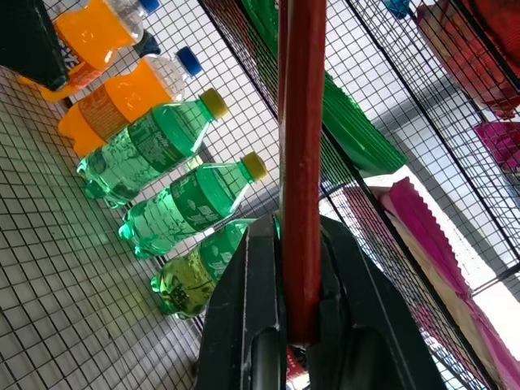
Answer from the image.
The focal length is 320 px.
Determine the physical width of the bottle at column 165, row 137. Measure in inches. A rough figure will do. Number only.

2

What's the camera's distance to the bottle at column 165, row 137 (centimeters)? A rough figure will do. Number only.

29

